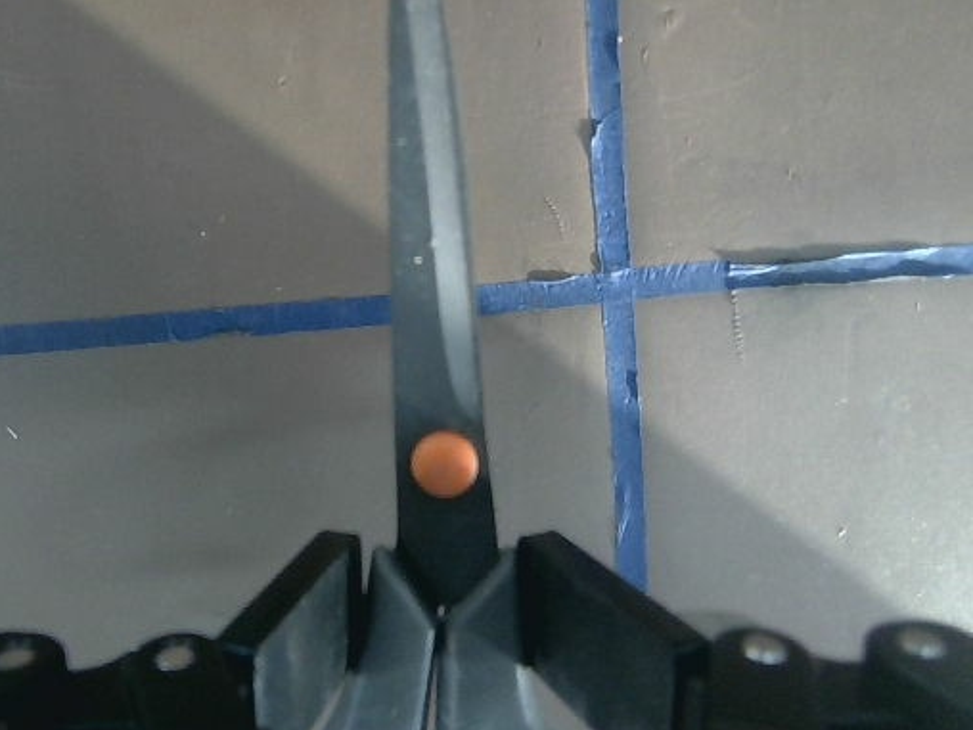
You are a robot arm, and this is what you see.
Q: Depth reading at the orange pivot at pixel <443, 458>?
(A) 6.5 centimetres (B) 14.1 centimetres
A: B
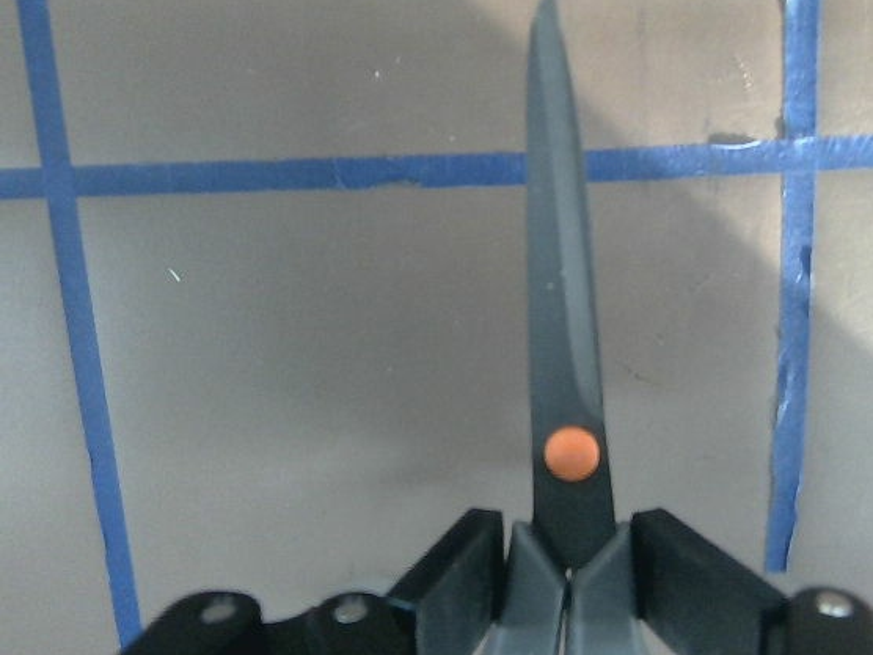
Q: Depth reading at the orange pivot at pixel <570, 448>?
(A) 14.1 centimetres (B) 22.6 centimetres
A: A
